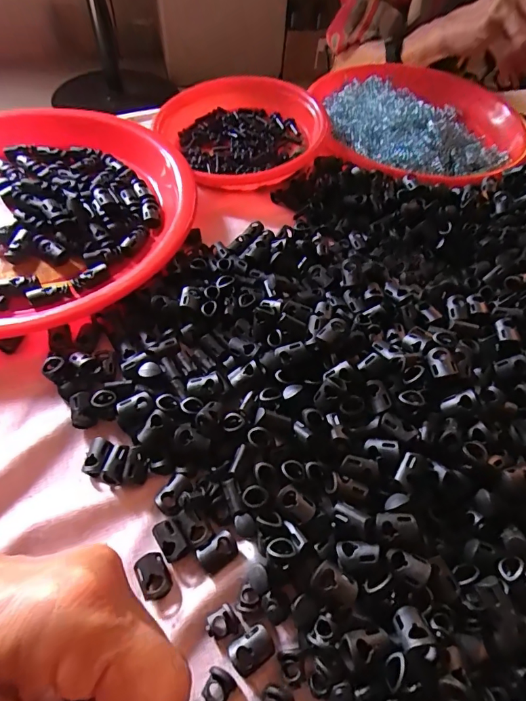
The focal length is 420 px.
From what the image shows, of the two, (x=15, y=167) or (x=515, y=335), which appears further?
(x=15, y=167)

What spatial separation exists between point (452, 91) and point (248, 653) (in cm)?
55.6

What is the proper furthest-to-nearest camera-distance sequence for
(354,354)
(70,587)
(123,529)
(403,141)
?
(403,141), (354,354), (123,529), (70,587)

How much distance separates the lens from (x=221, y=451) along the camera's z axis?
0.764 ft

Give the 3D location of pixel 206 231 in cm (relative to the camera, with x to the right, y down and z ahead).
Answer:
(-4.9, -10.2, 36.4)

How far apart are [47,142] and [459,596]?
0.46m

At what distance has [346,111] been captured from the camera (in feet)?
1.39

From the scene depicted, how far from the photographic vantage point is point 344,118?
42.0 cm

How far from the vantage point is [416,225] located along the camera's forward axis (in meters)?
0.34

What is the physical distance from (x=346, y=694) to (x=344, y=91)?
1.647ft

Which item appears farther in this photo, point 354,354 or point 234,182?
point 234,182

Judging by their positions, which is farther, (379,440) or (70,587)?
(379,440)

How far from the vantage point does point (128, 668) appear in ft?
0.44

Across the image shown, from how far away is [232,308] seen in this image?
0.29 m

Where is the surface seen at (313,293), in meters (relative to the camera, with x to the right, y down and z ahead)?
(0.035, -0.039, 0.293)

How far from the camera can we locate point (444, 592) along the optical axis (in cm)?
19.5

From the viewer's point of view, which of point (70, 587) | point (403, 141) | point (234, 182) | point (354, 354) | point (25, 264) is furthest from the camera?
point (403, 141)

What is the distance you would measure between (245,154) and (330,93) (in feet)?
0.48

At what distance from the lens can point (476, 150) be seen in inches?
15.68

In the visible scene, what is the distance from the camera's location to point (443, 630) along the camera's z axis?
0.608ft

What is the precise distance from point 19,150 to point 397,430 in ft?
1.31

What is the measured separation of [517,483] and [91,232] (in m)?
0.33

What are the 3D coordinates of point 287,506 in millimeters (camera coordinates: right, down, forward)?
(12, 78, 212)
